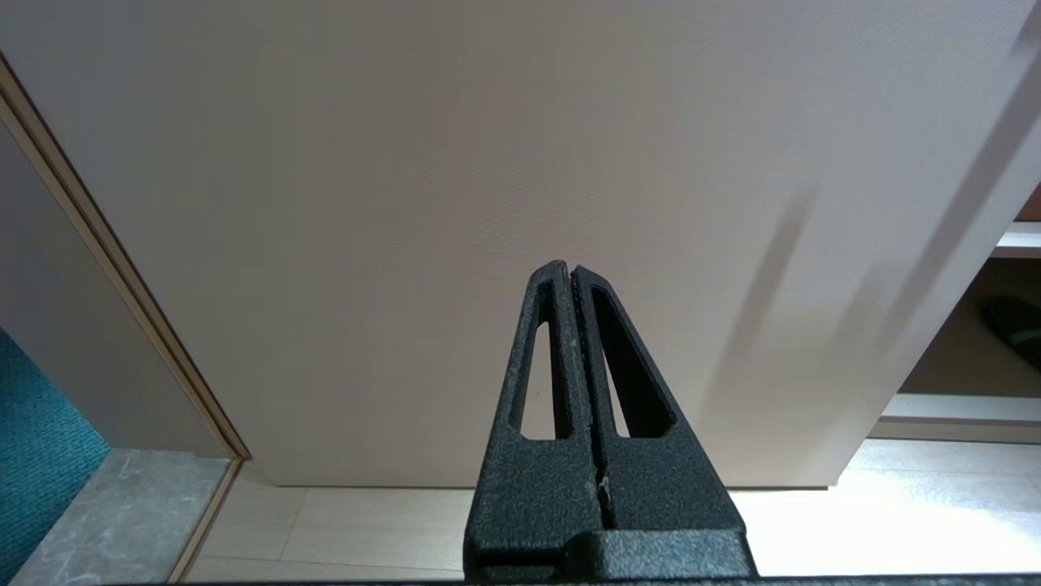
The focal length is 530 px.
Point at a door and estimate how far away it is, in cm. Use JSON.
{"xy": [456, 163], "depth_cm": 50.5}
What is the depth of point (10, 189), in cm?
57.6
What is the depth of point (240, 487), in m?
0.89
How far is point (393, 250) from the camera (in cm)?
57.2
